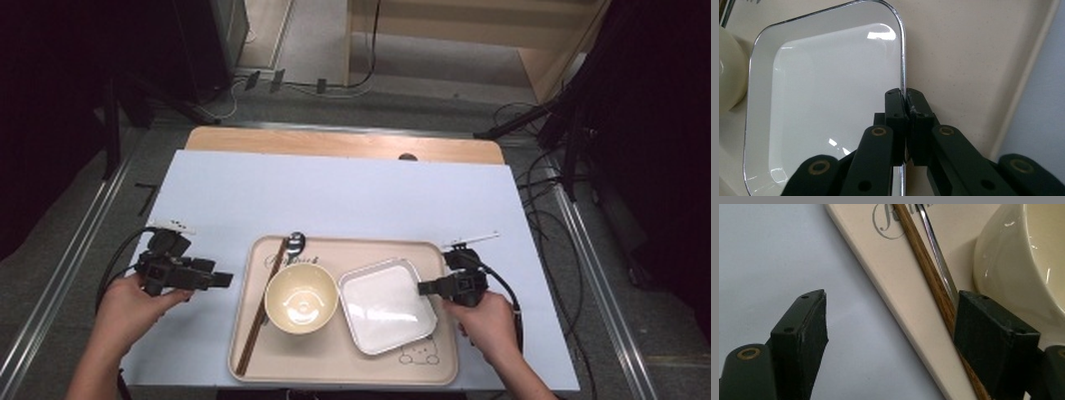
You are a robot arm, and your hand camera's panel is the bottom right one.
1. Measure the straight-line distance from the bowl near column 1049, row 254 to the surface at column 970, row 306. Answer in inches. Just the number.
6.6
2. Please tell me the depth of the surface at column 970, row 306 as seen from the camera. Answer in inches. Just the number.
3.9
3. How much farther than the chopsticks near column 926, row 266 is the bowl near column 1049, row 254 from the camera? Answer in inches. Just the number.
1.6
4. What distance separates the surface at column 854, row 234 from the camera? Answer in inches. Just the number.
6.5
5. Does the surface at column 929, row 391 lie farther from the camera than the surface at column 977, row 251?
no
